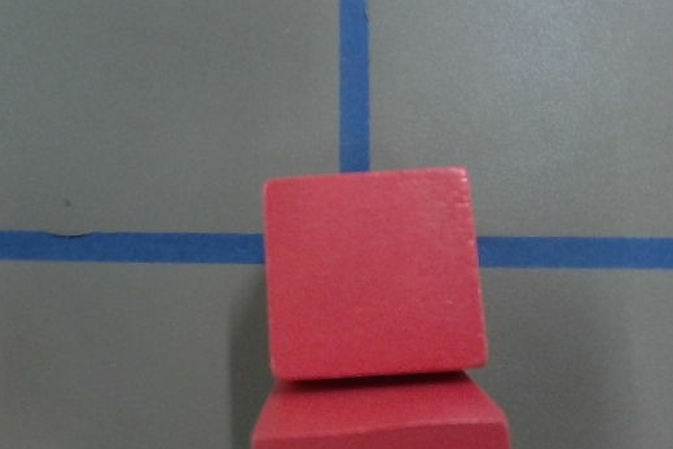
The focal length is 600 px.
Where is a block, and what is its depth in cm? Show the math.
Location: (374, 291)
Endpoints: (267, 280), (478, 267)
Size in pixels = sqrt((478 - 267)^2 + (280 - 267)^2) = 211 px
Real size ≈ 5.1 cm
Depth = focal length * real size / size in pixels = 600 * 5.1 / 211 = 14.5 cm
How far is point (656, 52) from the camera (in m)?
0.198
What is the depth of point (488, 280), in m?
0.190
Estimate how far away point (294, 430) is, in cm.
12.2
